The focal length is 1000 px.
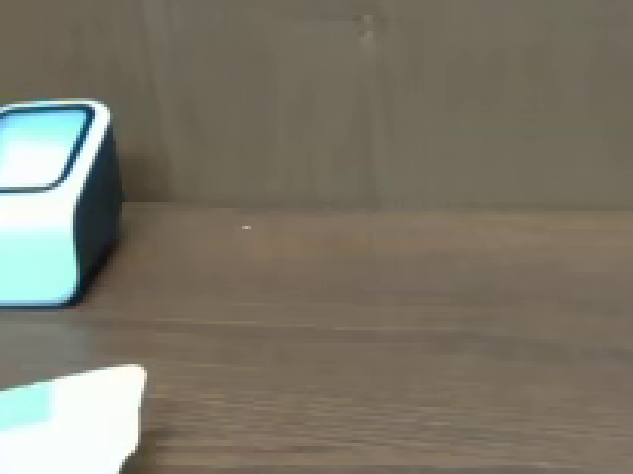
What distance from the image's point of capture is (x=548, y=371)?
0.462 metres

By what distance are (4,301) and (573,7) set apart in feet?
1.206

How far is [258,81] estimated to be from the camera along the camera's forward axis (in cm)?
64.9

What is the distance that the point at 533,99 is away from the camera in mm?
604

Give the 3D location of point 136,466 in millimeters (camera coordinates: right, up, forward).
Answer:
(-79, -99, 424)

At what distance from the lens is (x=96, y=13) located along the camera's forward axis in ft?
2.175

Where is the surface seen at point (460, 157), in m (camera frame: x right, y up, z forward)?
(0.089, 0.050, 0.632)

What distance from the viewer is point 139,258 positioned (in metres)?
0.617

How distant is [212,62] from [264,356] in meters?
0.238

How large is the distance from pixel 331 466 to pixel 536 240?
23.1 centimetres

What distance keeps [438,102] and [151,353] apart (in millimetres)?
241

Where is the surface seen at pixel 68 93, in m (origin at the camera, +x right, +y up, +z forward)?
(-0.177, 0.102, 0.697)

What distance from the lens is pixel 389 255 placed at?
1.931 ft

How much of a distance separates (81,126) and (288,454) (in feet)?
0.894

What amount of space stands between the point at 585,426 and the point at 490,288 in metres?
0.130

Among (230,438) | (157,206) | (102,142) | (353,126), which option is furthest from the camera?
(157,206)

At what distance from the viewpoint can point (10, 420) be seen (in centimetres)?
41.9

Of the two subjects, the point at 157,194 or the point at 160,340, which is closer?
the point at 160,340

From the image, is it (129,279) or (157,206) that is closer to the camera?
(129,279)

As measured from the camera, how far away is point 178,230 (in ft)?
2.140

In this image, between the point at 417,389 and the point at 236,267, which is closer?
the point at 417,389

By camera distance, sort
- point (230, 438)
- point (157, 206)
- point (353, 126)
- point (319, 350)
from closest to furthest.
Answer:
point (230, 438)
point (319, 350)
point (353, 126)
point (157, 206)

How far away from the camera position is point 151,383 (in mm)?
484
